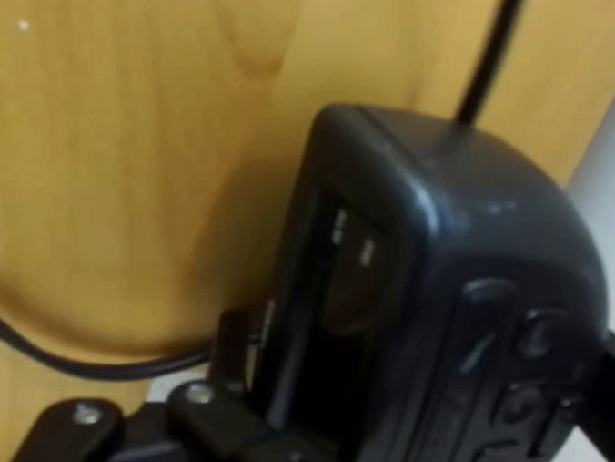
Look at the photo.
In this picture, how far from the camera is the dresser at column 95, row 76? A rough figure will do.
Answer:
0.12 m.
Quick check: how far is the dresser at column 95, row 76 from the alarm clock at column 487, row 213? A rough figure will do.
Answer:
0.07 m.
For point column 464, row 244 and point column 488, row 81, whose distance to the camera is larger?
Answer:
Point column 488, row 81.
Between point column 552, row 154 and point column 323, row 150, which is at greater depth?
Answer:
Point column 552, row 154.
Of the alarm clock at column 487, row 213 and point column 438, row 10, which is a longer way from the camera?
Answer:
Point column 438, row 10.
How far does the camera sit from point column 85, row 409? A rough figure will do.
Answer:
0.11 m.
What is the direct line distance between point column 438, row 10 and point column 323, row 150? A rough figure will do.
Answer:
0.05 m.
